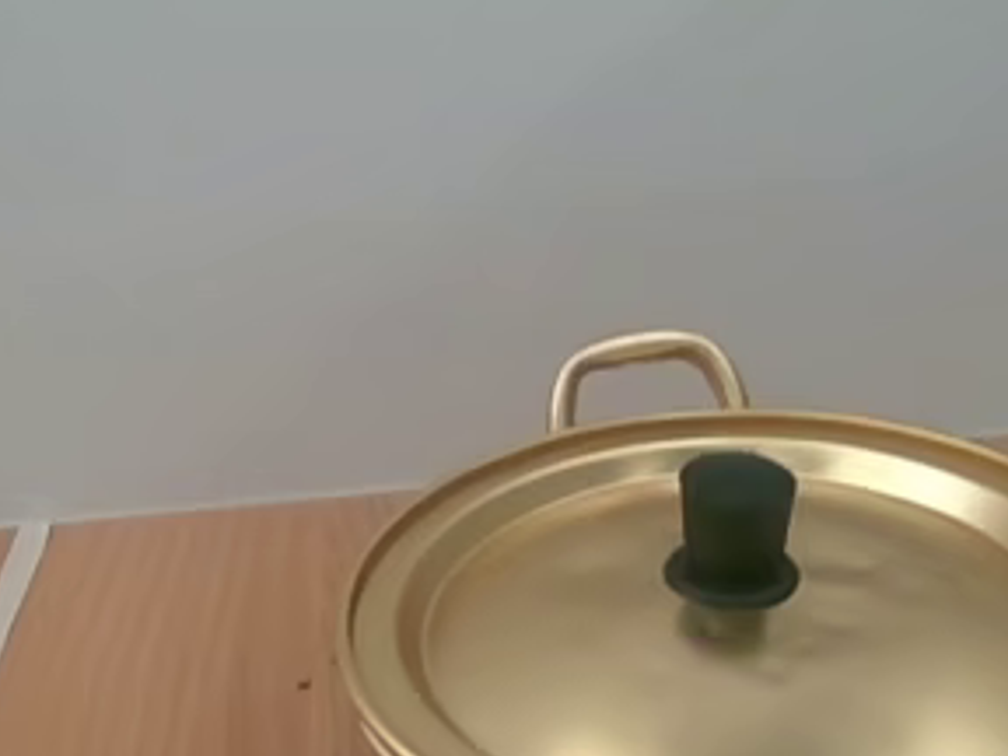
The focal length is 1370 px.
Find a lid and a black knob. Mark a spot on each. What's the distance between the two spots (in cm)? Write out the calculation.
Lid: pixel (603, 656), depth ≈ 27.2 cm
Black knob: pixel (736, 568), depth ≈ 27.5 cm
Offset across the image ≈ 3.2 cm
Depth offset = 27.5 − 27.2 = 0.3 cm
Straight-line distance = √(offset across the image² + depth offset²) = √(3.2² + 0.3²) = 3.2 cm
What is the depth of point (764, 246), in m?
0.462
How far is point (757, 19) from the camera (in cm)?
42.5
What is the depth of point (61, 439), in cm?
49.0
